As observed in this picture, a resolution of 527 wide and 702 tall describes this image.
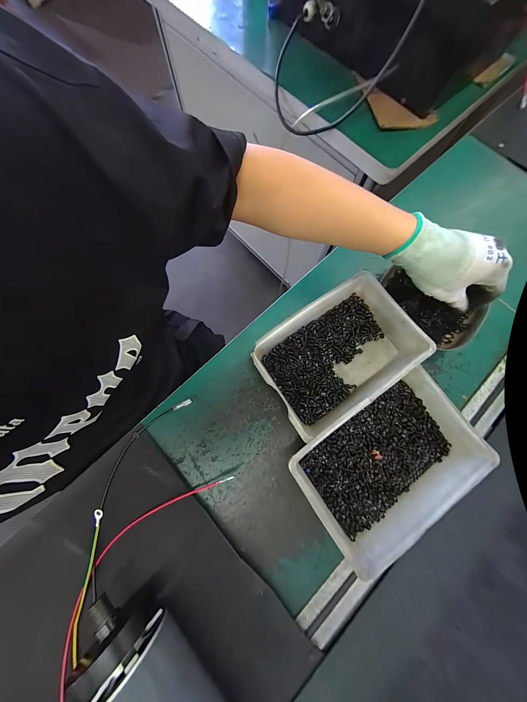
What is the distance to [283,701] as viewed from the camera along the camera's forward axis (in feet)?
0.750

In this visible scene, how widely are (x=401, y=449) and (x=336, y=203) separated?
12.32 inches

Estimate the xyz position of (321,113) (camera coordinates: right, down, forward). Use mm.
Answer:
(109, -447, 423)

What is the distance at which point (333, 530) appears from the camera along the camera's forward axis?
239mm

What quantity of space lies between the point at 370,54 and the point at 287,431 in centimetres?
71.6

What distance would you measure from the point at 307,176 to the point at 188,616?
1.639ft

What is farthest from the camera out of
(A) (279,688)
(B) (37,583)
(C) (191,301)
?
(C) (191,301)

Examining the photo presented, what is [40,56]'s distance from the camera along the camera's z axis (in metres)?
0.129

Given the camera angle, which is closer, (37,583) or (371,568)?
(371,568)

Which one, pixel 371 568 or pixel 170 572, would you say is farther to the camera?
pixel 170 572

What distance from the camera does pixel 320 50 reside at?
0.470 meters

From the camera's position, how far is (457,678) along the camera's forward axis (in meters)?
0.257

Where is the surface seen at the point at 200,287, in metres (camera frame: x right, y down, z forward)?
(-0.331, -0.332, 1.178)

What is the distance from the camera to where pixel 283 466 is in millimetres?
300

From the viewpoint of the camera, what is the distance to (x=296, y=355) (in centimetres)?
31.4

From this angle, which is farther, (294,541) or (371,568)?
(294,541)

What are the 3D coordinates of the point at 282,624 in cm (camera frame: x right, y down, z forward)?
(2.2, 30.7, 25.3)

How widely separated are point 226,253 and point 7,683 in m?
1.213

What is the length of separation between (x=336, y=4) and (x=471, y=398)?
725 mm

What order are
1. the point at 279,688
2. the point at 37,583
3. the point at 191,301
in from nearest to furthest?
the point at 279,688
the point at 37,583
the point at 191,301

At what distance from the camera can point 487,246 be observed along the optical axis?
0.815ft

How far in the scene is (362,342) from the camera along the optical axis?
338 millimetres

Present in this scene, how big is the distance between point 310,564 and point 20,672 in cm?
32.8
